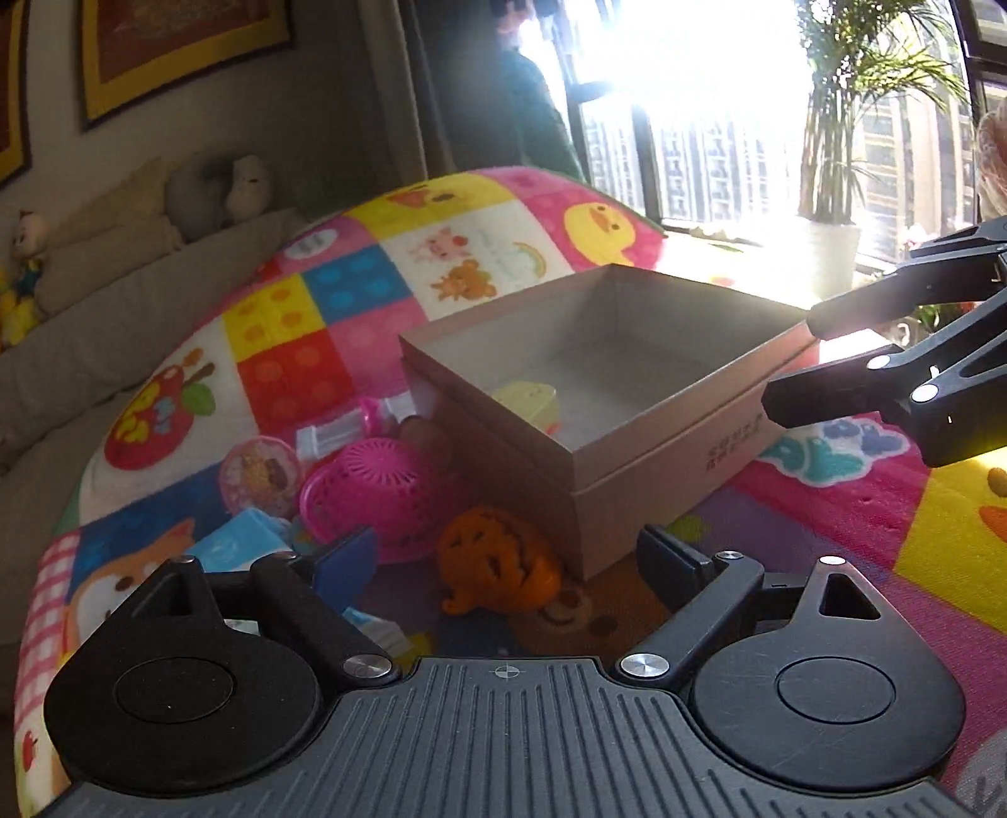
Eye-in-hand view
Prompt: Counting sideways only, which of the round pink toy at (261, 474) or the orange pumpkin toy at (497, 560) sits farther from the left side of the frame?
(A) the orange pumpkin toy
(B) the round pink toy
Response: A

Prompt: If the image were wrongly displayed as its mirror image, which way would one look from the orange pumpkin toy at (497, 560) to find the round pink toy at (261, 474), left or right?
(A) right
(B) left
Response: A

